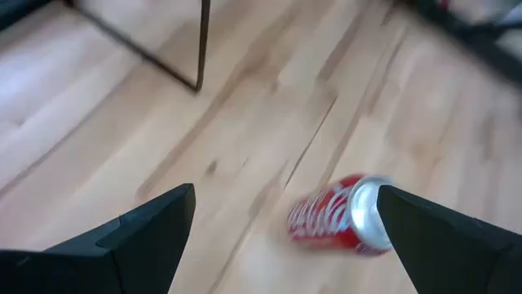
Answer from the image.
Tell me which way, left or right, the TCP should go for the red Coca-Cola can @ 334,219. right
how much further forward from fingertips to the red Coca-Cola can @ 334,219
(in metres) 0.078
